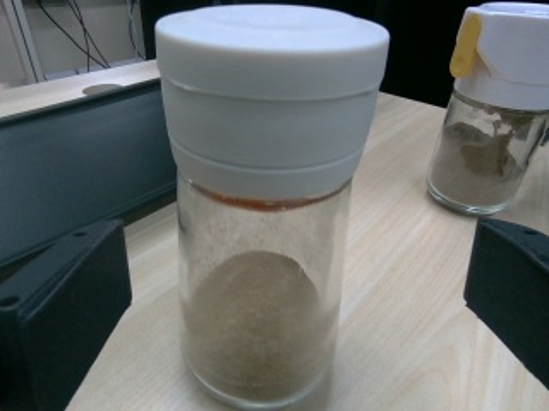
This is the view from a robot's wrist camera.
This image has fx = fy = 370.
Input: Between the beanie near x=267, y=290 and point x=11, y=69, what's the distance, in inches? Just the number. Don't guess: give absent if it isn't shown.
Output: absent
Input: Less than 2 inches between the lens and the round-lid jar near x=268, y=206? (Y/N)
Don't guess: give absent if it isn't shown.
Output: N
